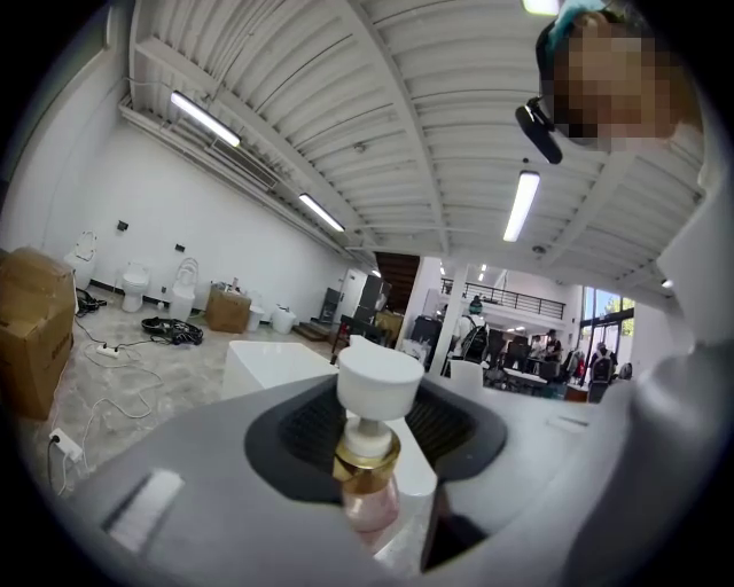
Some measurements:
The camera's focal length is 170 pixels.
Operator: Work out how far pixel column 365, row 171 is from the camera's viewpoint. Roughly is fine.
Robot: Roughly 208 centimetres
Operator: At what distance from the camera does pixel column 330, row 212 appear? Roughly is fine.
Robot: Roughly 345 centimetres
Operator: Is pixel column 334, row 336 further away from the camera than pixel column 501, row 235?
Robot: Yes
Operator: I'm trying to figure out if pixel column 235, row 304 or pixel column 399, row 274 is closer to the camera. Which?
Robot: Pixel column 235, row 304
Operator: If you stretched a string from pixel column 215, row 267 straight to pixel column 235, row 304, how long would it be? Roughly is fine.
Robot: Roughly 93 centimetres
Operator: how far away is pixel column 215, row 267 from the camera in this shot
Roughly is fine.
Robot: Roughly 253 centimetres
